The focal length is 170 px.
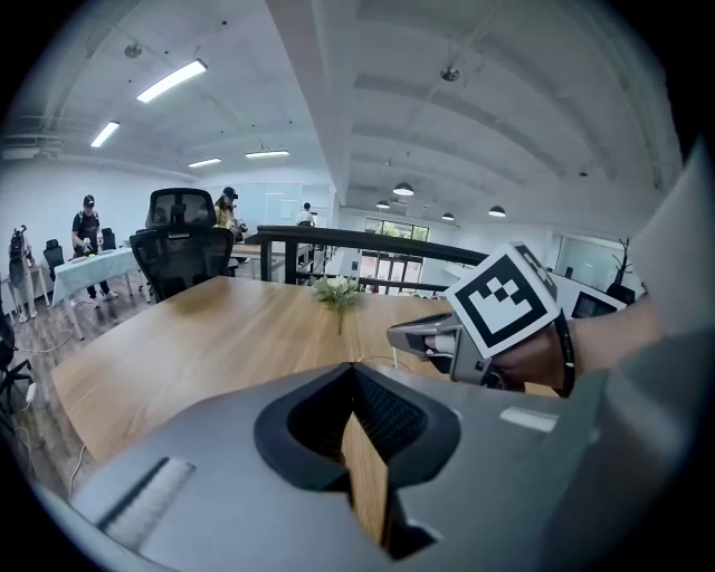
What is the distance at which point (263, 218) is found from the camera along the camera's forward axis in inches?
181.52

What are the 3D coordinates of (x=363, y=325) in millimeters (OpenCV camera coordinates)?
(28, 132, 513)

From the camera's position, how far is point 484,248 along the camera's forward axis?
5.453 meters

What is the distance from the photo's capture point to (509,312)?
0.096m

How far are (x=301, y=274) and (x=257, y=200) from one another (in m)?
5.114

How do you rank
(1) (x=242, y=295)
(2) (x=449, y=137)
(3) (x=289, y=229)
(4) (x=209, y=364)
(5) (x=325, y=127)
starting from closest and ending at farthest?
1. (4) (x=209, y=364)
2. (1) (x=242, y=295)
3. (3) (x=289, y=229)
4. (5) (x=325, y=127)
5. (2) (x=449, y=137)

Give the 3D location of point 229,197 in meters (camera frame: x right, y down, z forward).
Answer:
(-1.666, -1.151, 1.794)

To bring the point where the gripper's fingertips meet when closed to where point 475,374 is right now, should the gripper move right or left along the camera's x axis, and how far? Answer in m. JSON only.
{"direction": "right", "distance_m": 0.093}

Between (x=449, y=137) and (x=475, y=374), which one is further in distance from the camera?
(x=449, y=137)

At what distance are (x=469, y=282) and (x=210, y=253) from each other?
3.394 feet

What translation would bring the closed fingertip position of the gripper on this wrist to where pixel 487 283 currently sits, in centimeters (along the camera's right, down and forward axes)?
(9.3, -5.4, -0.2)

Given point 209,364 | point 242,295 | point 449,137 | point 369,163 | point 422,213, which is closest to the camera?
point 209,364

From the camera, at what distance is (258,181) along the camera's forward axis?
4.390m

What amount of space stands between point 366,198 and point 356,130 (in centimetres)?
279.5

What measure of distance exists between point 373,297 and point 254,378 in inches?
21.96

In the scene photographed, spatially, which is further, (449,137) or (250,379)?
(449,137)

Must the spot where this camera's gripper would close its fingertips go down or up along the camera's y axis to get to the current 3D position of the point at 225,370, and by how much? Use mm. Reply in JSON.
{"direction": "down", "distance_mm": 121}

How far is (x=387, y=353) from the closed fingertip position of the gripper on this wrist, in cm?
32.3

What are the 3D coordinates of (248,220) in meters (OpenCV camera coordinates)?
(-3.267, -1.937, 4.516)

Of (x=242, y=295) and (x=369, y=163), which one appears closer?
(x=242, y=295)

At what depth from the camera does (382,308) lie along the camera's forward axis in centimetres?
64.3

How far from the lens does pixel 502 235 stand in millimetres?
4853

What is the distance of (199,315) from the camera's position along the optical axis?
0.410m

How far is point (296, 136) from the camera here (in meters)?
3.547

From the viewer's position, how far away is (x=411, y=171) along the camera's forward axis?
4783 mm

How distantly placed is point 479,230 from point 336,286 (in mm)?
7401

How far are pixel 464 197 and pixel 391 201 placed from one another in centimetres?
288.5
